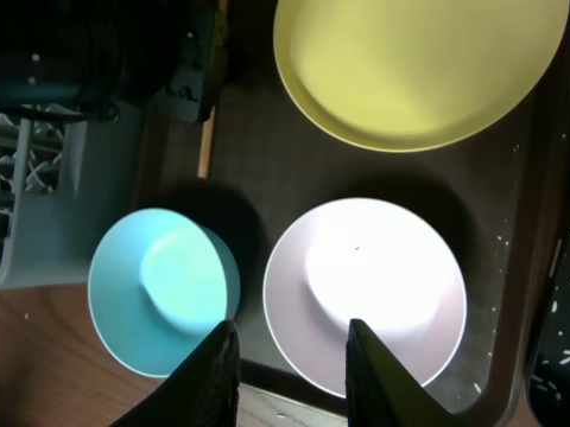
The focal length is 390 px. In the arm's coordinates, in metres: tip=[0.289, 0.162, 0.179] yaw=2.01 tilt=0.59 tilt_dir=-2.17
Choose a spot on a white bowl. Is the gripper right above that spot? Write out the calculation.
White bowl: pixel (363, 266)
Spot straight below the gripper: (373, 280)
Gap right in the image ≈ -0.006 m
Gap up in the image ≈ 0.010 m
Image right, in the arm's axes = (cos(yaw), sin(yaw)) = (cos(2.01), sin(2.01)) = (-0.425, 0.905)
Image up, in the arm's axes = (-sin(yaw), cos(yaw)) = (-0.905, -0.425)
Move = gap right × image right + gap up × image up = -0.006 × (-0.425, 0.905) + 0.010 × (-0.905, -0.425) = (-0.007, -0.010) m
Target = tip + move = (0.289, 0.162) + (-0.007, -0.010) = (0.282, 0.152) m
Distance to move = √((-0.007)² + (-0.010)²) = 0.012 m
Lined up (within 0.02 m)? 0.012 < 0.02, so yes
